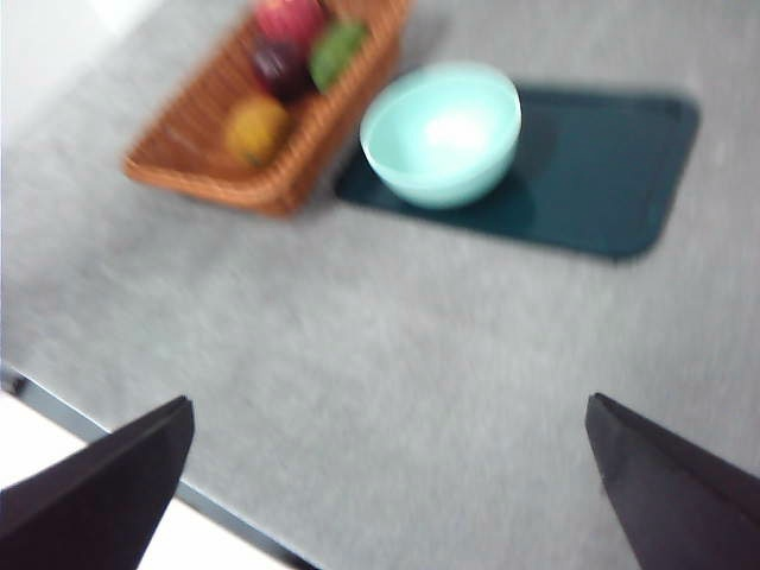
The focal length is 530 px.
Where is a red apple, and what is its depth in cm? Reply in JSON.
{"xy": [283, 20], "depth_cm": 53.3}
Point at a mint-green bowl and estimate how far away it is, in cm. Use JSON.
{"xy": [442, 130], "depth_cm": 44.7}
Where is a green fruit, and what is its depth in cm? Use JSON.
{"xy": [336, 48], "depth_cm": 49.5}
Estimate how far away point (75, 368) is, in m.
0.45
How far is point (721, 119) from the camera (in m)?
0.40
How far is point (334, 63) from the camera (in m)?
0.49
